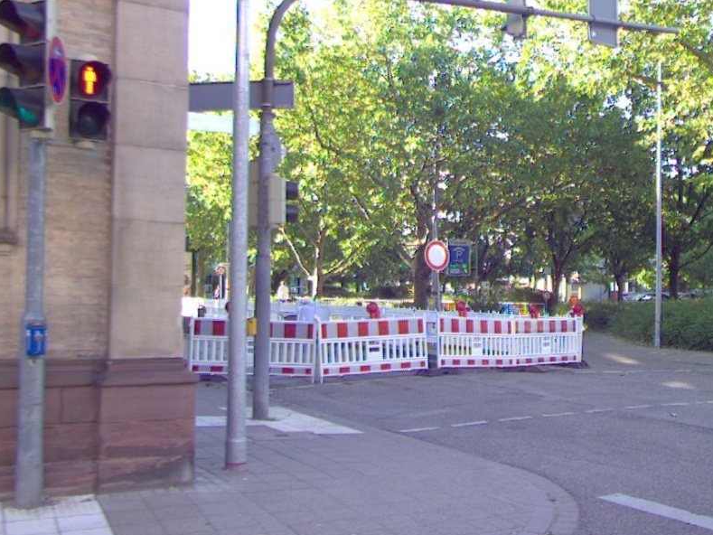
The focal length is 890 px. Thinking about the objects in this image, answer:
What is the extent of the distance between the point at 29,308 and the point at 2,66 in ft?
5.15

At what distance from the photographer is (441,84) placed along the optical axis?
33.3 metres

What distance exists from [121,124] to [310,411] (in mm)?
5382

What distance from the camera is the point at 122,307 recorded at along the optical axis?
6760 mm

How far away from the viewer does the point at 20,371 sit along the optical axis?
20.4ft

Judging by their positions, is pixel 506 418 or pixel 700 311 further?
pixel 700 311

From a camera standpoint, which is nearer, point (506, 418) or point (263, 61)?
point (506, 418)

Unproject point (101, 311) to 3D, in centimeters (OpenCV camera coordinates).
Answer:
(-185, 31, 673)

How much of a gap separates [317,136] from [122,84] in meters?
32.1

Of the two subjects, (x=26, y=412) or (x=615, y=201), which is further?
(x=615, y=201)

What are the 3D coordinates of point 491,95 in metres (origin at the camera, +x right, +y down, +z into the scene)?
(5.26, -6.42, 34.14)

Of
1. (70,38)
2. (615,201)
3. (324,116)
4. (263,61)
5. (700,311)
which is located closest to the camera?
(70,38)

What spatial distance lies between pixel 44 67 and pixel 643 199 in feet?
127

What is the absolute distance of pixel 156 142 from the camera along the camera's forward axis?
6.83 m

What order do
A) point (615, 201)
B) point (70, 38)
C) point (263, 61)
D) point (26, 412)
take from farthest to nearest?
point (615, 201) > point (263, 61) > point (70, 38) > point (26, 412)

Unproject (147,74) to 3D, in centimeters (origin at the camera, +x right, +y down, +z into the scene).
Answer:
(-153, -138, 680)

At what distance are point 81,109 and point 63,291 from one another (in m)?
1.26

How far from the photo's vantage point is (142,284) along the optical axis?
22.3 ft

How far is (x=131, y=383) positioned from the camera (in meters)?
6.69

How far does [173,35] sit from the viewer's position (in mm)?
6927

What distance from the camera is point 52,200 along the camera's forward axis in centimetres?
657

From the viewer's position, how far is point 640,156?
31.6 m

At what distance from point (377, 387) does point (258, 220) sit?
367 cm
